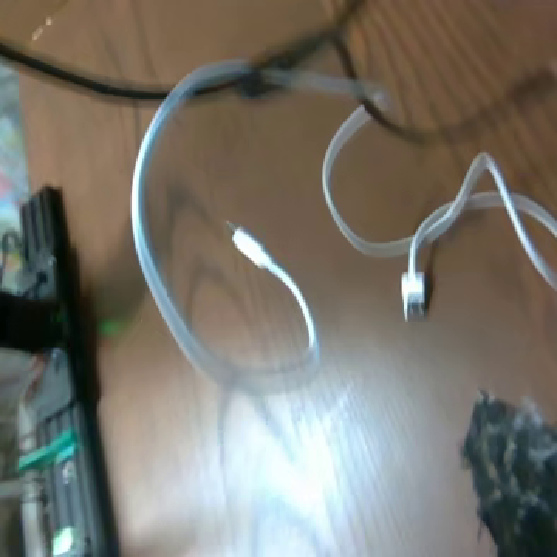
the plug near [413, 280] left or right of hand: right
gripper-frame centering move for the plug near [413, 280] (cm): right: 14.1 / down: 7.9
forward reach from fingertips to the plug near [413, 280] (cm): 25.1
